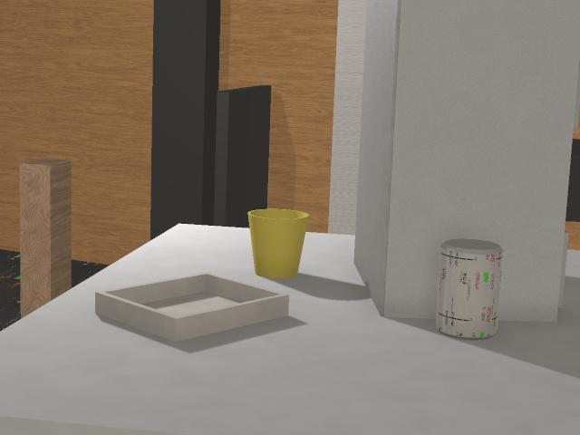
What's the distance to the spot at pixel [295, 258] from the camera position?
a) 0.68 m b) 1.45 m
b
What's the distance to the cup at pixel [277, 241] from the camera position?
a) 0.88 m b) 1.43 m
b
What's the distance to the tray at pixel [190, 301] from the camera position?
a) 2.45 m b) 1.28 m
b
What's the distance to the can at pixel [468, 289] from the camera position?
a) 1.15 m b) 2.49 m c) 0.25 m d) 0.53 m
a
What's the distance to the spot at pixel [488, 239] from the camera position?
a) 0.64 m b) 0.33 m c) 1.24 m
c
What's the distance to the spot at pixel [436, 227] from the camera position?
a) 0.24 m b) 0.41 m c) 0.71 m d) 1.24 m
d
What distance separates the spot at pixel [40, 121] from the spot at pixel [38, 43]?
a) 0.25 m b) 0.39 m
b
